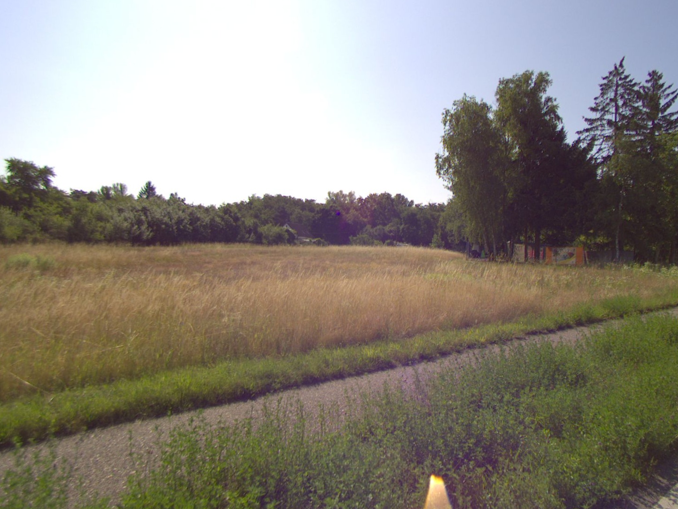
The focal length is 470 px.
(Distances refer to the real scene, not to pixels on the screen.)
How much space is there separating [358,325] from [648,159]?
32063 millimetres

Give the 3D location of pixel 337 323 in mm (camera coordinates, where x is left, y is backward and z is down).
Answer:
(23, -7615, 1083)

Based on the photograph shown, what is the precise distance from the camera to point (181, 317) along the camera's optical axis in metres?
6.90

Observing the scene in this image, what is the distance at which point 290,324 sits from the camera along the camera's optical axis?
7.45 m

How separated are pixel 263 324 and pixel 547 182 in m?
40.0

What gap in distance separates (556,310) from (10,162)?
66888mm

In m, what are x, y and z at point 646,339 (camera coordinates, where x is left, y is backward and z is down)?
(-4.53, -6.75, 1.20)

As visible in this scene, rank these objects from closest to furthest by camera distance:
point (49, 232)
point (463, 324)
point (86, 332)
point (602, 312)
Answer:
point (86, 332), point (463, 324), point (602, 312), point (49, 232)

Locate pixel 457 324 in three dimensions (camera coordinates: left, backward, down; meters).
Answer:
(-2.28, -8.96, 1.32)

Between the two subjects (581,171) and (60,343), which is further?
(581,171)

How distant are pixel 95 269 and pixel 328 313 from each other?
49.3ft

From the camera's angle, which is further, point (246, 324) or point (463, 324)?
point (463, 324)

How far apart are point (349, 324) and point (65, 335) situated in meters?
4.08

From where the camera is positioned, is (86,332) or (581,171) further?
(581,171)

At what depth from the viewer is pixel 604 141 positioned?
35.7m

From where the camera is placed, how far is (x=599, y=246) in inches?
1733

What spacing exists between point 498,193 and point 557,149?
6.07 metres

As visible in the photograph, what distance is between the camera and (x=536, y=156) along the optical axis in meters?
41.0

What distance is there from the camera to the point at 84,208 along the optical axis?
183 ft

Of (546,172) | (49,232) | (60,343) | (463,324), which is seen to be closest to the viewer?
(60,343)

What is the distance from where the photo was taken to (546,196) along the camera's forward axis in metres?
39.2

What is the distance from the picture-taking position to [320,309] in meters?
8.09

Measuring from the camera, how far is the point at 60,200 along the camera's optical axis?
204 ft
